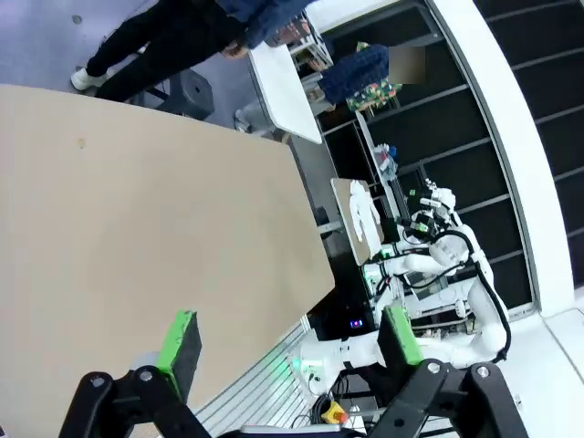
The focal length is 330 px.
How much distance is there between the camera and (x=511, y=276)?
375.8cm

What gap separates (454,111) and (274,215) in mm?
3827

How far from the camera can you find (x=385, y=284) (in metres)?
2.269

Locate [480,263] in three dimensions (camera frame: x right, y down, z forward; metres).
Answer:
(0.562, 0.116, 0.873)

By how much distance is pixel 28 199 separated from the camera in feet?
1.184

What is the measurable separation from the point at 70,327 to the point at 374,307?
2064mm

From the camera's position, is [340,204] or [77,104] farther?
[340,204]

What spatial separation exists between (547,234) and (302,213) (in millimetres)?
3865

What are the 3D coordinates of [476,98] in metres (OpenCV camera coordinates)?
(2.354, -1.601, 3.551)

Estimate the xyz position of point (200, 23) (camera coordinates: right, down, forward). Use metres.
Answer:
(-0.323, -0.712, 0.997)

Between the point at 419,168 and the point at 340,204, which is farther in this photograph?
the point at 419,168

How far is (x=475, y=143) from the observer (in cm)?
374.2

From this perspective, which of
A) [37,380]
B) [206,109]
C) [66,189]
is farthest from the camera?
[206,109]

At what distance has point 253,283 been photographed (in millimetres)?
804

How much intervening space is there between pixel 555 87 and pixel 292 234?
424.5 cm

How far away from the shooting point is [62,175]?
0.422 m

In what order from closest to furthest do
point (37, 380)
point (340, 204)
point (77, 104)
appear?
1. point (37, 380)
2. point (77, 104)
3. point (340, 204)

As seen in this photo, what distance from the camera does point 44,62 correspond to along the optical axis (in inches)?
46.59

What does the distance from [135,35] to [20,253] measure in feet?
4.055

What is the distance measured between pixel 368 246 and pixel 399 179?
2.231 metres

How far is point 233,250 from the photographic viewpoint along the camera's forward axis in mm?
773

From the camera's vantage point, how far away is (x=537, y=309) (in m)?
3.510
